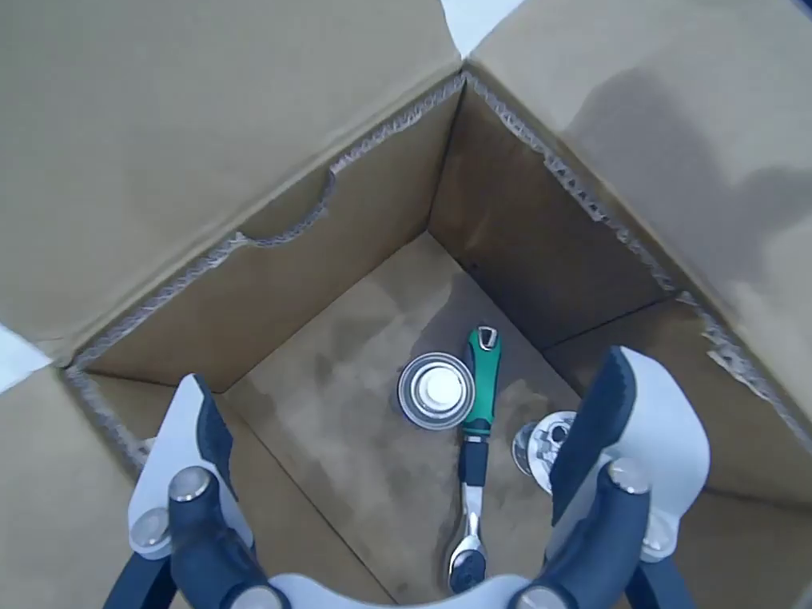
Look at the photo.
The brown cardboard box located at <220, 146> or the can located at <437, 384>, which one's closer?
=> The brown cardboard box.
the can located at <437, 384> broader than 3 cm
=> Yes.
